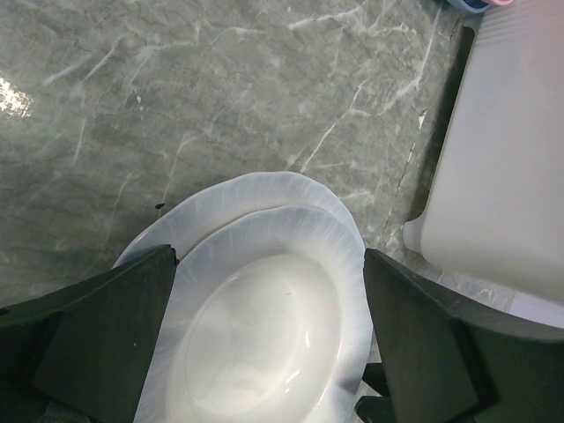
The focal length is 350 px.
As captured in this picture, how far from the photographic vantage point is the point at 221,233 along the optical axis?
16.5cm

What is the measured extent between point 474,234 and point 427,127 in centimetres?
12.7

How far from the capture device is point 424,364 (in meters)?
0.09

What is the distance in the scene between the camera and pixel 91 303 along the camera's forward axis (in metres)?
0.09

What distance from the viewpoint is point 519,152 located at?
306 millimetres

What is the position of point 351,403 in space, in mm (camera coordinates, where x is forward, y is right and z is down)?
(249, 51, 138)

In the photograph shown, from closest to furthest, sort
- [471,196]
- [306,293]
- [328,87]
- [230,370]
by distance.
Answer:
[230,370]
[306,293]
[328,87]
[471,196]

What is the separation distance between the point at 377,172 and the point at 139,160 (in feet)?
0.71

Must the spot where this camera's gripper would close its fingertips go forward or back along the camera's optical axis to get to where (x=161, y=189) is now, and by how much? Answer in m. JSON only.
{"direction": "forward", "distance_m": 0.037}

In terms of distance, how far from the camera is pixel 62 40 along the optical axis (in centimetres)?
14.7

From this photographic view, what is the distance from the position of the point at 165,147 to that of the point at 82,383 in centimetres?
12.8

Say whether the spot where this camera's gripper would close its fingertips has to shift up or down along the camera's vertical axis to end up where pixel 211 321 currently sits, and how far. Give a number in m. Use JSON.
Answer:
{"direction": "down", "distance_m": 0.044}

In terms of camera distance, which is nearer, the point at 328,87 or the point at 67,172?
the point at 67,172

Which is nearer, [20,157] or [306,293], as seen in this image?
[20,157]

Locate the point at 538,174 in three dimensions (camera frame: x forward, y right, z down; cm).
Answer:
(28.9, 21.9, -3.4)

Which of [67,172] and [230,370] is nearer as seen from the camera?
[67,172]

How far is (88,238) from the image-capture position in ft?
0.54

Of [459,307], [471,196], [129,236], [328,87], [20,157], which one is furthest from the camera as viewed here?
[471,196]

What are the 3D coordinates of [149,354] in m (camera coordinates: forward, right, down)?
(0.125, -0.048, 0.051)

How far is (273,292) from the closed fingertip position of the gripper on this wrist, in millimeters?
84

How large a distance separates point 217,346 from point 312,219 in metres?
0.09

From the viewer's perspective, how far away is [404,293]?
0.325 feet

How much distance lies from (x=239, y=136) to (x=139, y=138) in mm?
62

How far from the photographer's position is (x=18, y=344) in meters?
0.06

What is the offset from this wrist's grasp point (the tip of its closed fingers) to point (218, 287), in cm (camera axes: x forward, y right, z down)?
(3.5, -2.8, 2.2)

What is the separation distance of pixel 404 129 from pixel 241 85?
198 millimetres

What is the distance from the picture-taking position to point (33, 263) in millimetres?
152
